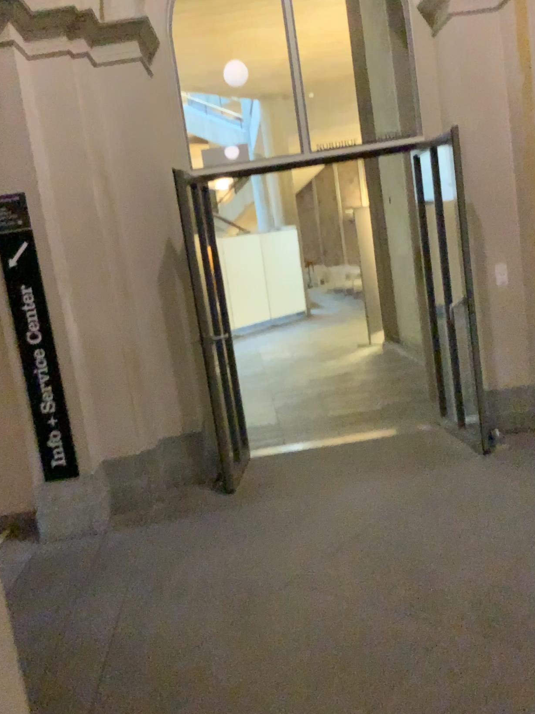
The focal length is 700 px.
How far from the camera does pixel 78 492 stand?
168 inches

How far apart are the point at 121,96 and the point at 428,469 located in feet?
10.5

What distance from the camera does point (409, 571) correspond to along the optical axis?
334 centimetres

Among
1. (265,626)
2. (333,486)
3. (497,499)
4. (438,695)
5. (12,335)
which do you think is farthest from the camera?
(333,486)

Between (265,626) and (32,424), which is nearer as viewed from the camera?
(265,626)

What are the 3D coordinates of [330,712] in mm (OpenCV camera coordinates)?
(213, 1207, 2407)

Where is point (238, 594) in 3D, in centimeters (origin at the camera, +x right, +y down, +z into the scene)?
(-14, 112, 333)

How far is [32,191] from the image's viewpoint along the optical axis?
4.01 metres

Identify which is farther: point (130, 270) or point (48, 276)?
point (130, 270)

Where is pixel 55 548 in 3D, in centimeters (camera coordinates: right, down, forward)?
(-127, 115, 422)

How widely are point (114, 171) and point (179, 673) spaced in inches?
122

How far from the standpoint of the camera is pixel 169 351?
4829 mm

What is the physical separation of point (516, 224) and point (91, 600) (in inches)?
140

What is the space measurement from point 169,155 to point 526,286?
2.62 m

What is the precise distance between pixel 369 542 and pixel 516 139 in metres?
2.83

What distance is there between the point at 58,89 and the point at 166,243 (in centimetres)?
123

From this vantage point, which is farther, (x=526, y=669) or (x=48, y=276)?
(x=48, y=276)

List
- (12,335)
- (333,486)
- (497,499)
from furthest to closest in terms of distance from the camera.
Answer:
(333,486)
(12,335)
(497,499)

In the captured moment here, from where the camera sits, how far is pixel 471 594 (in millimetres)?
3061

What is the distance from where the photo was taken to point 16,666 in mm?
1995

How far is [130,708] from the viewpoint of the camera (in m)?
2.56

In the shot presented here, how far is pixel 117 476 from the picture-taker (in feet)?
15.1

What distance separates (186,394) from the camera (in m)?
4.92
